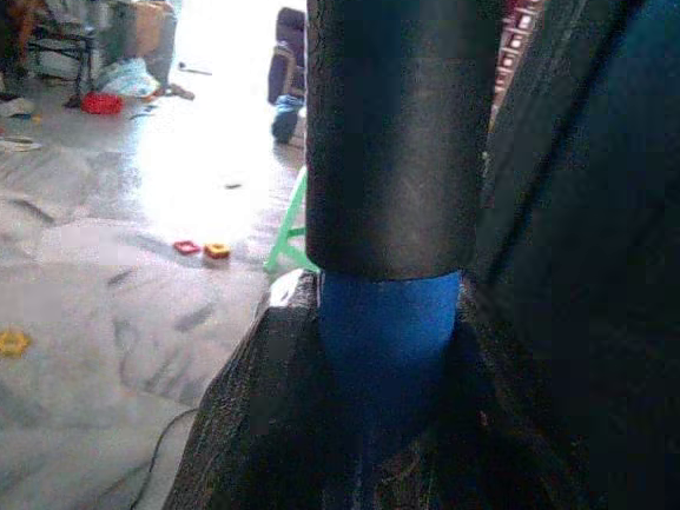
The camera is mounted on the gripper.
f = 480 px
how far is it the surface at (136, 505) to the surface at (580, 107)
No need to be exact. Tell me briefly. Somewhere around 92cm.
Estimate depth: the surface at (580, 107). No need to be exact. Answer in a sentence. The camera is 53cm from the surface at (580, 107).
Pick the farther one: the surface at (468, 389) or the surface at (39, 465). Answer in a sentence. The surface at (39, 465) is farther.
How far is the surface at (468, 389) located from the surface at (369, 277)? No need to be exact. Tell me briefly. Estimated: 2cm.
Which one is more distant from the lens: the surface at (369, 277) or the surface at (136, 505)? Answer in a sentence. The more distant is the surface at (136, 505).
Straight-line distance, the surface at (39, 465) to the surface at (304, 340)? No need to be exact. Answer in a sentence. It's about 102cm.
